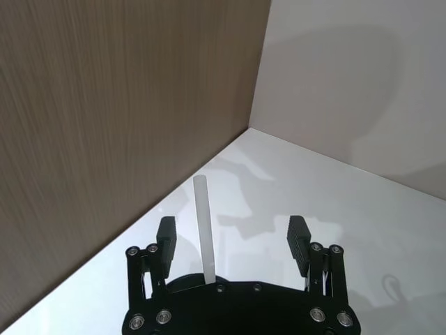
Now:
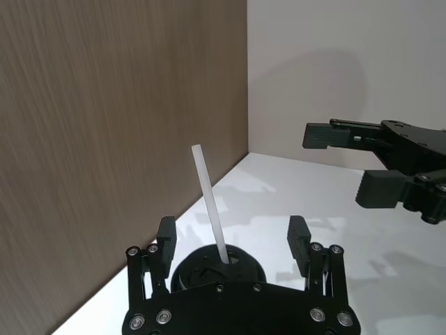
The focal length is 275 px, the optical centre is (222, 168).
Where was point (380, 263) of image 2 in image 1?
[374, 289]
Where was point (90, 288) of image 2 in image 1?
[52, 281]
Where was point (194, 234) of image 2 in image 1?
[179, 226]
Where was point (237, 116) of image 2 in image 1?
[245, 87]
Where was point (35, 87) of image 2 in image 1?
out of view
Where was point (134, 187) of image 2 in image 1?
[114, 169]
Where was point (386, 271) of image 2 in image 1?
[380, 299]
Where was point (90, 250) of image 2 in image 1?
[54, 243]
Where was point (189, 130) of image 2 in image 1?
[189, 103]
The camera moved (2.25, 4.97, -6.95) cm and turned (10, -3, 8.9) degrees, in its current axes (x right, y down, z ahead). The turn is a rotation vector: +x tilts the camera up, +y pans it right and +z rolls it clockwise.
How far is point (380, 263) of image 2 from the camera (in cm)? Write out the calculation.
Match in image 1: (374, 289)
Lens distortion: small
Without the rotation = (374, 289) rotated by (-10, 3, -8.9) degrees = (432, 326)
Parallax in y = 326 - 263 = 63 px
Pixels from centre = 326 - 168 = 158 px
Depth = (focal length * move down - pixels from centre * move ahead) / parallax = (275 * 4.97 - 158 * (-6.95)) / 63 = (1366.75 - (-1098.1)) / 63 = 2464.85 / 63 = 39.1 cm
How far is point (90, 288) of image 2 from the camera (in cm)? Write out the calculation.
Match in image 1: (52, 281)
Lens distortion: small
Without the rotation = (52, 281) rotated by (-10, 3, -8.9) degrees = (80, 364)
Parallax in y = 364 - 288 = 76 px
Pixels from centre = 364 - 168 = 196 px
Depth = (focal length * move down - pixels from centre * move ahead) / parallax = (275 * 4.97 - 196 * (-6.95)) / 76 = (1366.75 - (-1362.2)) / 76 = 2728.95 / 76 = 35.9 cm
